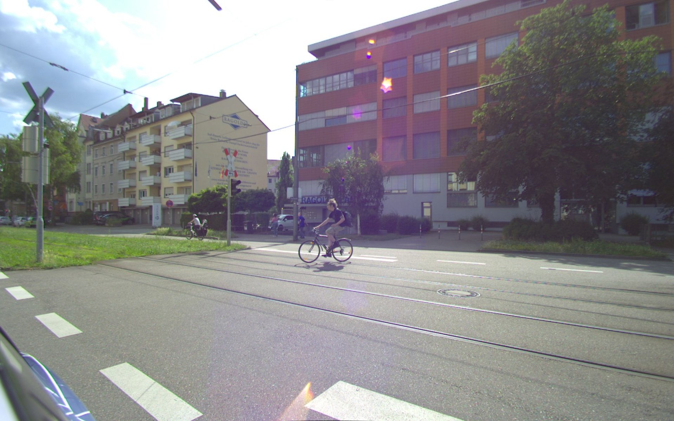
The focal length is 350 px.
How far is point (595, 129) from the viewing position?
19231mm

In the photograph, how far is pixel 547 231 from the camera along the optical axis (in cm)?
2042

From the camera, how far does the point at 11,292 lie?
7015mm

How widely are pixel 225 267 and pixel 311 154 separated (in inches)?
1410

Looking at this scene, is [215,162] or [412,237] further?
[215,162]

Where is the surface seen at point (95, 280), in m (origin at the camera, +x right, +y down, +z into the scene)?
(-5.40, 1.59, 8.01)

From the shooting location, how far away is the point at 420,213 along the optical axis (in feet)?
123

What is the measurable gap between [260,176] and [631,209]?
43.3 metres

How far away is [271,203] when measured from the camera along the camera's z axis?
29.9 meters

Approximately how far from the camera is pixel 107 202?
198 ft

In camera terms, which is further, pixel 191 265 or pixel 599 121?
pixel 599 121

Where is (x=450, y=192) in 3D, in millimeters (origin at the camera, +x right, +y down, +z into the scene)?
(12141, -1644, 35832)

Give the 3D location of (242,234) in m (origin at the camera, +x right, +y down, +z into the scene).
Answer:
(-7.44, 2.02, 29.29)

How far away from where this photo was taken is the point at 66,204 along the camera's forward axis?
73.3 m

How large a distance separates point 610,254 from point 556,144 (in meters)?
6.46

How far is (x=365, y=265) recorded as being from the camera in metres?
10.6

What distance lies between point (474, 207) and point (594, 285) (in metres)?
28.7

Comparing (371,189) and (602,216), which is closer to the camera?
(371,189)

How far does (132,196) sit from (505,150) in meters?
55.9

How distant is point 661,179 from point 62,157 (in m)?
65.4

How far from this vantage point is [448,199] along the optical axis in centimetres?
3614

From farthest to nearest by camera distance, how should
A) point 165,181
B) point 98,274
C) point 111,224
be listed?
point 165,181 → point 111,224 → point 98,274

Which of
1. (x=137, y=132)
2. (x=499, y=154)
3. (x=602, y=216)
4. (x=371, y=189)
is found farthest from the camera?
(x=137, y=132)
